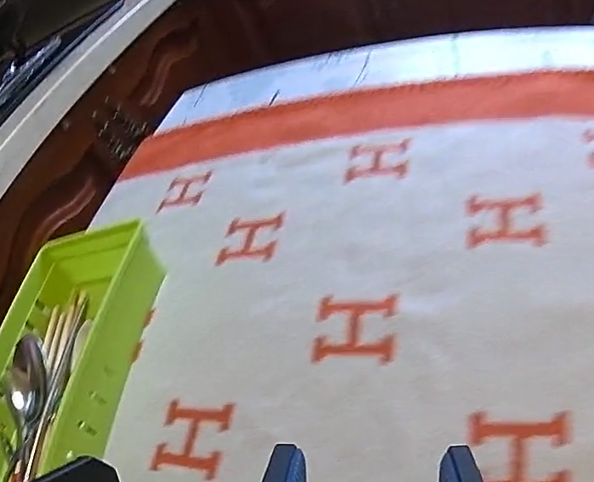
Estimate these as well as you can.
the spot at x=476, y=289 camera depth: 10.7 inches
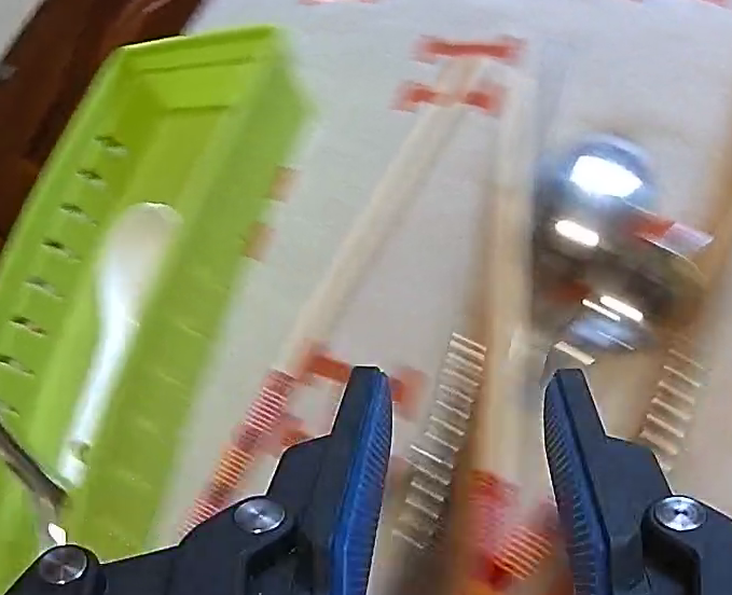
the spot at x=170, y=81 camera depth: 12.8 inches
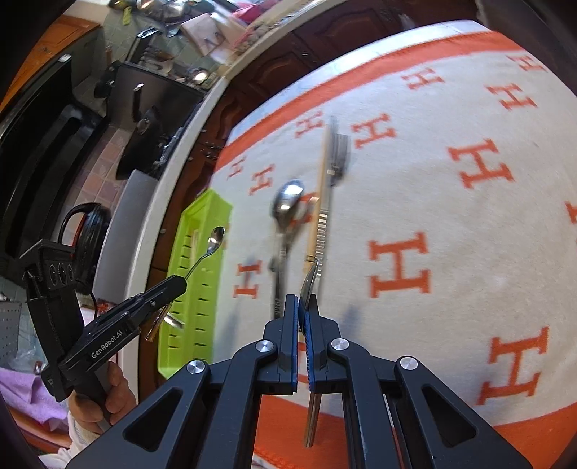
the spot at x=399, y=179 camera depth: 6.7 inches
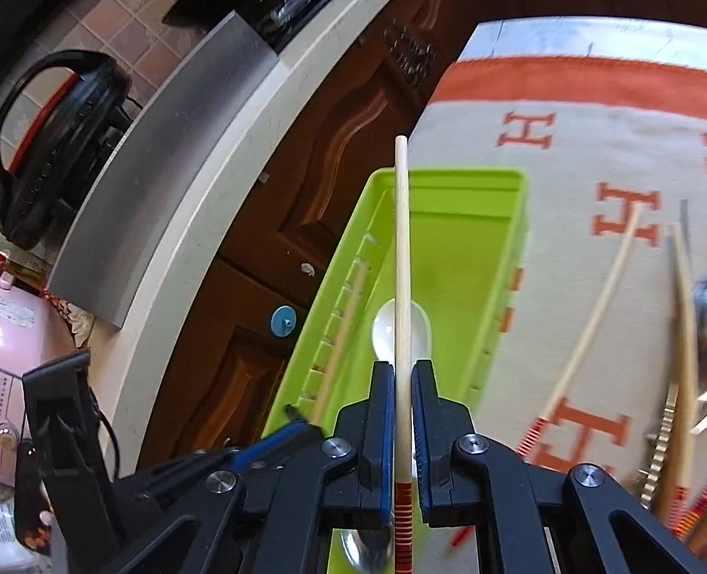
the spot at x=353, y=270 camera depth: 10.5 inches
